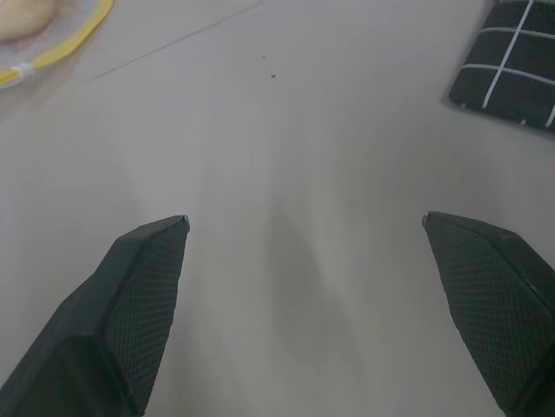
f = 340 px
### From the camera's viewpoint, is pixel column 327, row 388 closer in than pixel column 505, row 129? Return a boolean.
True

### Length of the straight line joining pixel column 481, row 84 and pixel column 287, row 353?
18.7 cm

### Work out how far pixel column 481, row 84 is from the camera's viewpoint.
20.1 cm

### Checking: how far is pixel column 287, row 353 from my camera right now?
13.5 cm

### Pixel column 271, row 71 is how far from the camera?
23.3 cm

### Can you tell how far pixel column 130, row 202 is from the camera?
18.1 cm

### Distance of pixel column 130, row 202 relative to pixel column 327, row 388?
13.1 cm

